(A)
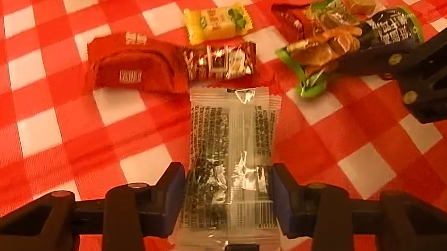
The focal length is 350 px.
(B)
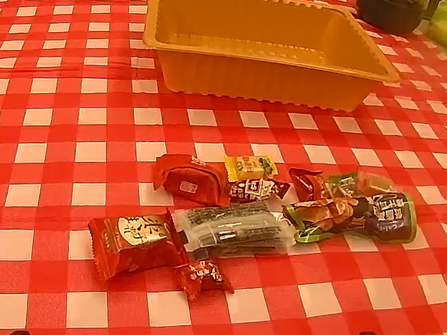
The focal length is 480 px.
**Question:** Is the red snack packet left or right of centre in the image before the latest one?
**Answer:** Left

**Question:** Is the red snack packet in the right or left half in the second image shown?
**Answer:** Left

